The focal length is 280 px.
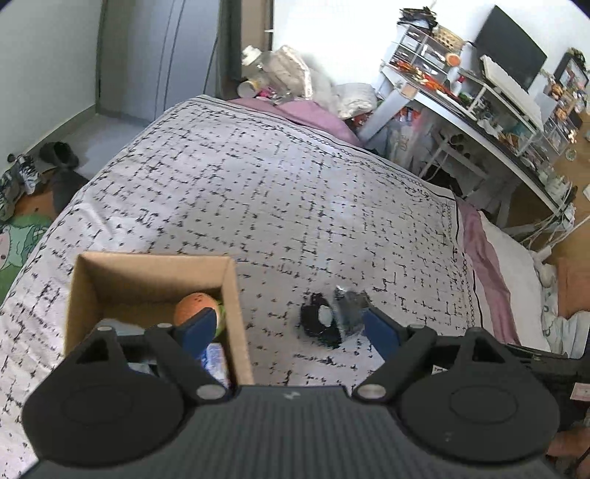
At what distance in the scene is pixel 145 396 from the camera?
52 millimetres

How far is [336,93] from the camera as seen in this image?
81.5 cm

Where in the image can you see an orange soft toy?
(194, 306)

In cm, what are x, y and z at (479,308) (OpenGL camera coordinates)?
(39.3, -13.0, -46.8)

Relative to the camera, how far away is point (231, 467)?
0.037 meters

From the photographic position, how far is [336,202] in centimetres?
50.7

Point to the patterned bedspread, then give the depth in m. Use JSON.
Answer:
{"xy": [258, 192], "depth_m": 0.461}

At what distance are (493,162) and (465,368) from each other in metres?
1.351

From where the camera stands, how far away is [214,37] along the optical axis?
0.892 m

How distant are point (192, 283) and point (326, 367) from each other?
0.179 meters

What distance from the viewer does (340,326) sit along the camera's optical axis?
30.6 cm

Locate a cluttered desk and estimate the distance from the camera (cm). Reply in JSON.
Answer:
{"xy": [479, 107], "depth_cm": 74.0}

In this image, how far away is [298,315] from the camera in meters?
0.333

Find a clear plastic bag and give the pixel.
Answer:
(351,314)

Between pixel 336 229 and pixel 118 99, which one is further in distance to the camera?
pixel 118 99

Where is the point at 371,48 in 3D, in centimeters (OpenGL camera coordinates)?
(31.2, 77.9, -84.0)

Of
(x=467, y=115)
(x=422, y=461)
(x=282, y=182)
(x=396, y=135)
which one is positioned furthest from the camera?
(x=396, y=135)

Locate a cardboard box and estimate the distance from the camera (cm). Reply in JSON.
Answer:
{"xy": [232, 291], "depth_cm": 23.6}

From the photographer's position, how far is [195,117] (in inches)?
21.14

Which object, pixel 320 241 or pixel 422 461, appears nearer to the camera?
pixel 422 461

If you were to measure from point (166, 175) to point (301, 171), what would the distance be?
0.259 metres

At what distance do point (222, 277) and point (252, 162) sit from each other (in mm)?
305
